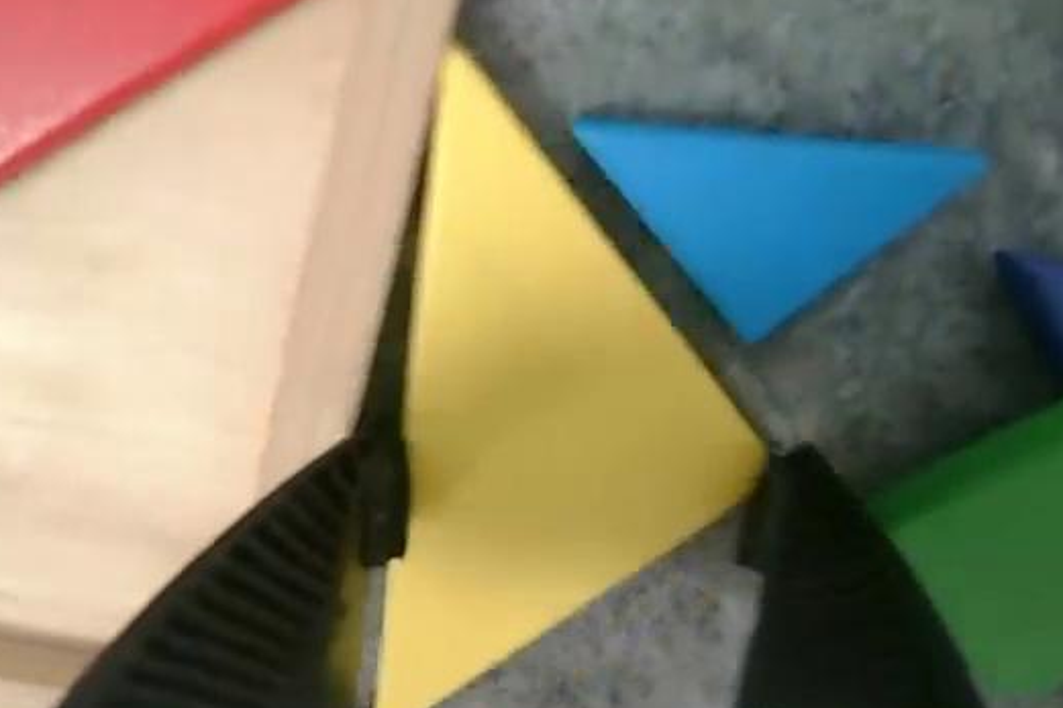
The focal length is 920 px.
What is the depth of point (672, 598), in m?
0.134
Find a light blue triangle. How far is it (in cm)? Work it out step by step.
Position in the image: (774, 211)
Edge pixels: (763, 336), (780, 133)
Span in the image = sqrt((780 - 763)^2 + (336 - 133)^2) = 204 px
Actual span: about 2.4 cm
Distance = focal length * actual span / span in the image = 920 * 2.4 / 204 = 10.8 cm
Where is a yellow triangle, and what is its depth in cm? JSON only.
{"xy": [539, 413], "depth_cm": 11.3}
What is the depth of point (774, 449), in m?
0.127
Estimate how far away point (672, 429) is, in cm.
11.5
